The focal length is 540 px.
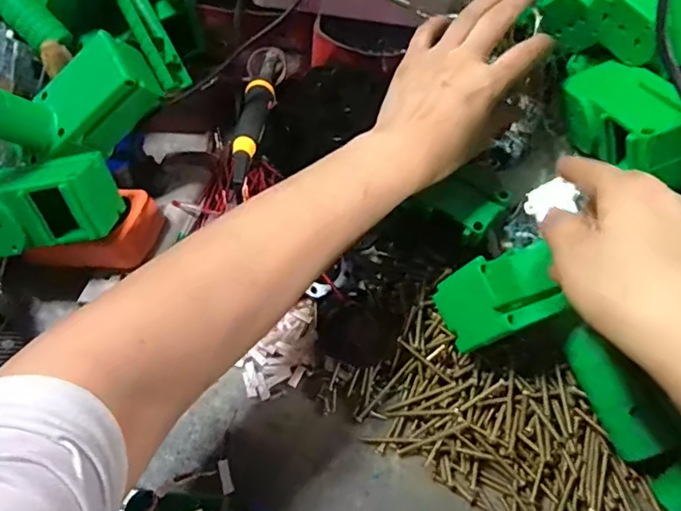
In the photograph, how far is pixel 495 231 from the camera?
435 mm

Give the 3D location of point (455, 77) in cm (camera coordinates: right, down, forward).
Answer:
(7.5, -11.8, 35.9)

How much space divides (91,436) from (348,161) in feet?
0.698

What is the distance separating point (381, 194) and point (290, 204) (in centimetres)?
6.0

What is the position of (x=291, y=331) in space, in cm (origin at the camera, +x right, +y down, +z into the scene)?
(-3.9, 6.0, 42.1)

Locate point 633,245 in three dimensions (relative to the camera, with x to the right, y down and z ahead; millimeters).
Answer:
(120, -4, 227)

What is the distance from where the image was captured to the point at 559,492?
362 mm

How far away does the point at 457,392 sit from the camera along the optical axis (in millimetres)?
380

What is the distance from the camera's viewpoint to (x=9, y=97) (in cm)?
36.0

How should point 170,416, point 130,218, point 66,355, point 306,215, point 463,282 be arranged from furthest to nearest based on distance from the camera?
point 130,218 > point 463,282 > point 306,215 > point 170,416 > point 66,355

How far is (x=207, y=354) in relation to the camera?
268 mm

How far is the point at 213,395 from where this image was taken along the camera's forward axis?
0.404 meters

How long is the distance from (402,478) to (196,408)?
0.159 metres

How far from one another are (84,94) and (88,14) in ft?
0.473

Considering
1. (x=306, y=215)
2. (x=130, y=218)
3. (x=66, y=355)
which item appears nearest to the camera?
(x=66, y=355)

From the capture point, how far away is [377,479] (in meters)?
0.373

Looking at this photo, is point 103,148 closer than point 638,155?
No

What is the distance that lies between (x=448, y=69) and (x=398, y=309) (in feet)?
0.591

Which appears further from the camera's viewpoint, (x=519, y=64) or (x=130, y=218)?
(x=130, y=218)

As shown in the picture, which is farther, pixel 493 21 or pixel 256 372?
pixel 256 372

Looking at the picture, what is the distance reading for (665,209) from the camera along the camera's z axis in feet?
0.772

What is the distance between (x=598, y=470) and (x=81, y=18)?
55.5cm

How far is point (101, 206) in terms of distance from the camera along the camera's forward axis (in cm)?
38.7
